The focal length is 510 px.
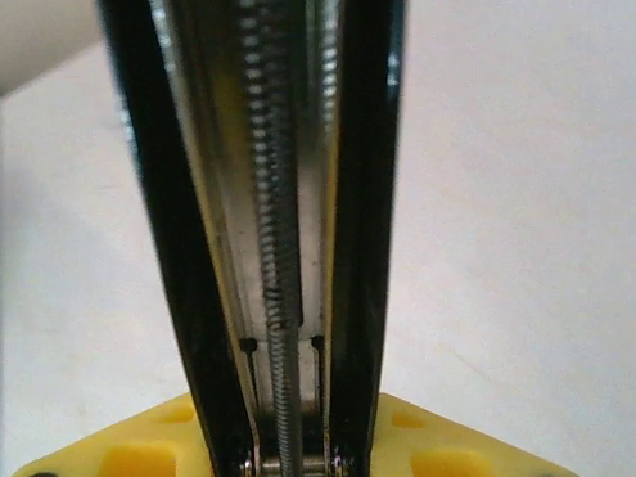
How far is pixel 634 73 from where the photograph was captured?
0.306m

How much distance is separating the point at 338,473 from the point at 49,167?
1.390 feet

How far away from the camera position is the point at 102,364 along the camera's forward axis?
0.965ft

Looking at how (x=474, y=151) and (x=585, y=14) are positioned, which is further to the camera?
(x=585, y=14)

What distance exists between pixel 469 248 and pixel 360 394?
0.215 m

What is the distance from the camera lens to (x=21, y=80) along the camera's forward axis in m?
0.573

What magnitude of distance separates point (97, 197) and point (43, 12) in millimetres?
296

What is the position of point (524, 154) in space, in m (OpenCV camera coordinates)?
(0.118, -0.048, 0.295)

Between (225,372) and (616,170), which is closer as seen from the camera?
(225,372)

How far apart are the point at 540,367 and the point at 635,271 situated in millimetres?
65

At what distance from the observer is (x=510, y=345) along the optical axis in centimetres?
24.0

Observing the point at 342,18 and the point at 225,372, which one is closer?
the point at 342,18

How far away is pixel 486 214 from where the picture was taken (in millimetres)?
281

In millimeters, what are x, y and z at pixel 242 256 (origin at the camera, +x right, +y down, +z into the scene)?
(-9, 2, 60)

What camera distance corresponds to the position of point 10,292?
1.145ft

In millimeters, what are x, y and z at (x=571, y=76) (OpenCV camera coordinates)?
(155, -100, 317)

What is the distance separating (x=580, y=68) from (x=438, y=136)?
0.314 ft

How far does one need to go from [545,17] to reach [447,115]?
0.105 meters

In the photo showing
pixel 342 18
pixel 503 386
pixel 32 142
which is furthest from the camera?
pixel 32 142

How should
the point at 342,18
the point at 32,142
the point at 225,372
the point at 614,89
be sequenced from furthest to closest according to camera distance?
the point at 32,142 > the point at 614,89 > the point at 225,372 > the point at 342,18

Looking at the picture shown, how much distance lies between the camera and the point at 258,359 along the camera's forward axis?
0.071m

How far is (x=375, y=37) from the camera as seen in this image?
1.91 inches

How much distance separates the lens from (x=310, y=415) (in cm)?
7.8
